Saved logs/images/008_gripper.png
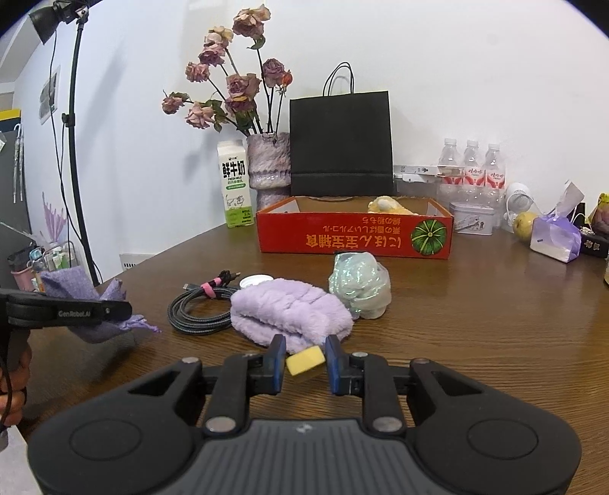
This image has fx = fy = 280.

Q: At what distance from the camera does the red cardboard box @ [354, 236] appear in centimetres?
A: It's roughly 45.2 cm from the lens.
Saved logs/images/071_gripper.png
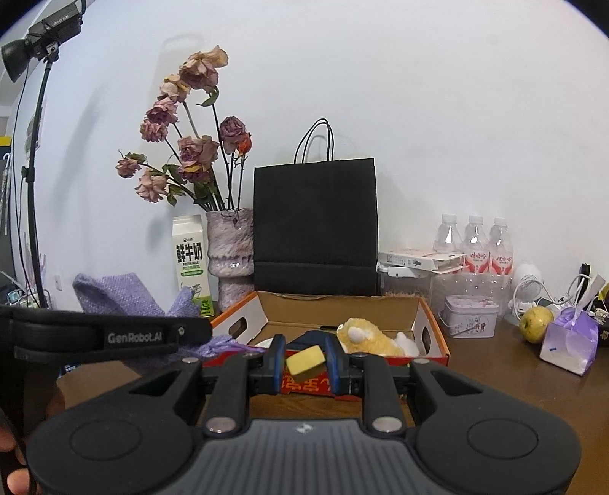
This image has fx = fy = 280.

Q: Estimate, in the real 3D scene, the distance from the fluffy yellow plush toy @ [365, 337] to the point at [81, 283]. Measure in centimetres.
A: Roughly 30.5 cm in a straight line.
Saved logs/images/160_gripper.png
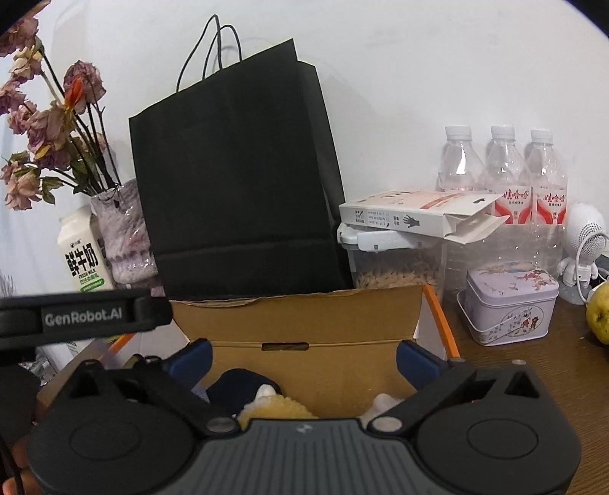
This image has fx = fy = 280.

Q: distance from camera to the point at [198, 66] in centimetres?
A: Approximately 33.1 cm.
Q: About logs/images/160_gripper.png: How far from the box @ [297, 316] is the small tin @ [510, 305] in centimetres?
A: Just about 23.2 cm.
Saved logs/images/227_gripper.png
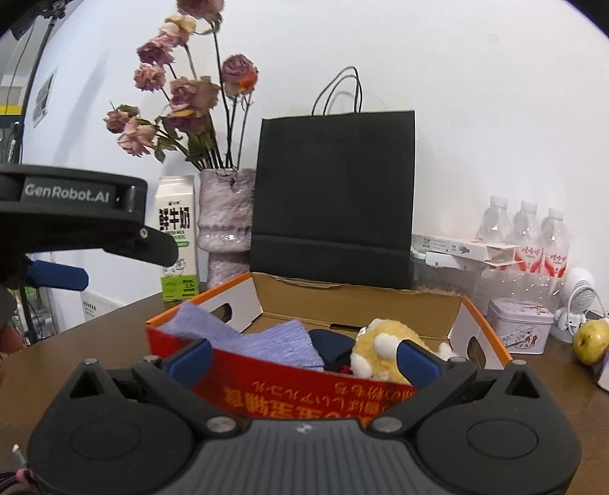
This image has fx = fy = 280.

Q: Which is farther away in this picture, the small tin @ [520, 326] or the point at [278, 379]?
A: It's the small tin @ [520, 326].
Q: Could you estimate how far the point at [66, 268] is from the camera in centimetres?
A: I'd estimate 16.1 cm.
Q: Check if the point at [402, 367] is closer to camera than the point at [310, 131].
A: Yep
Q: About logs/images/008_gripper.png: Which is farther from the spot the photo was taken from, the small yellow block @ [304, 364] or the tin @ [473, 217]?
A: The tin lies farther out.
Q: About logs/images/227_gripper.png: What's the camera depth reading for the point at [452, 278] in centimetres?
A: I'd say 38.1 cm.
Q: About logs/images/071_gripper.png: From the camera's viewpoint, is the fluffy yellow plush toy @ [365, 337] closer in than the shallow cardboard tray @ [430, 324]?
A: Yep
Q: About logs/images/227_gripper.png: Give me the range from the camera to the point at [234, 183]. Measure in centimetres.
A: 44.9 cm, roughly.
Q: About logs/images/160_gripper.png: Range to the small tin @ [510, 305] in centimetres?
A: It's about 23.1 cm away.
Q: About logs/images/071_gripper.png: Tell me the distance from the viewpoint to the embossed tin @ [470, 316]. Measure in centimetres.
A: It's about 46.3 cm away.
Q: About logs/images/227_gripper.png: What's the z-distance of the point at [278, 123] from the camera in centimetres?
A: Estimated at 41.7 cm.
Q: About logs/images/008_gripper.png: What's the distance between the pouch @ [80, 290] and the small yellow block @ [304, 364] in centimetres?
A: They're about 23.3 cm apart.
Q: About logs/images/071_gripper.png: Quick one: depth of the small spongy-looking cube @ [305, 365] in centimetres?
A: About 11.3 cm from the camera.
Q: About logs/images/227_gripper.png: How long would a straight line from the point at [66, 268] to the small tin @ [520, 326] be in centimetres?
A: It's about 52.6 cm.
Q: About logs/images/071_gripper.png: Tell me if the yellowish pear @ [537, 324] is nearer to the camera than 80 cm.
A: Yep
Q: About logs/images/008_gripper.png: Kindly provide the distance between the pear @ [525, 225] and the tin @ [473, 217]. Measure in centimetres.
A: Just about 12.9 cm.
